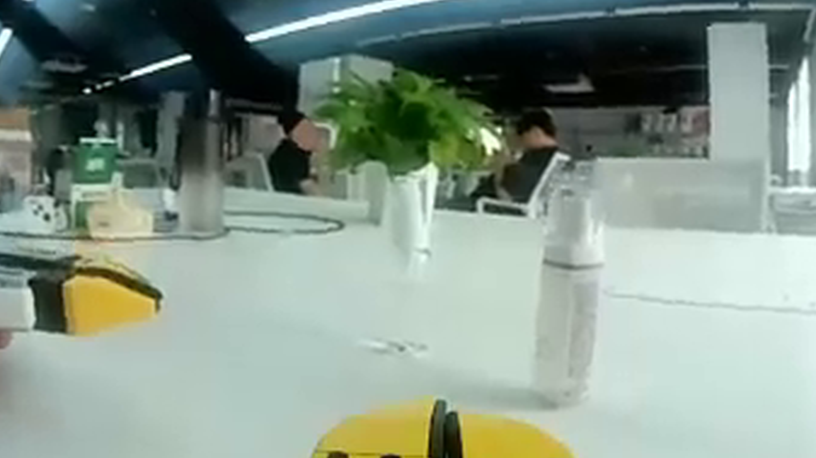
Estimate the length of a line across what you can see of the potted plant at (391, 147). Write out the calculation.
True size: about 26.2 cm
Opposite edges: (324, 104), (437, 176)
Size in the image = sqrt((437 - 324)^2 + (176 - 104)^2) = 134 px
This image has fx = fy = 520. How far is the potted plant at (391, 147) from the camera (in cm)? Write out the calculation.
Depth = focal length * true size / size in the image = 520 * 26.2 / 134 = 101.7 cm
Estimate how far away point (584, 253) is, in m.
0.272
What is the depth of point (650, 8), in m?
4.891
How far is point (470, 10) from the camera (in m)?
4.957
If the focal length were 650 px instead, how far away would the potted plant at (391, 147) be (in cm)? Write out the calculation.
Depth = focal length * true size / size in the image = 650 * 26.2 / 134 = 127.1 cm
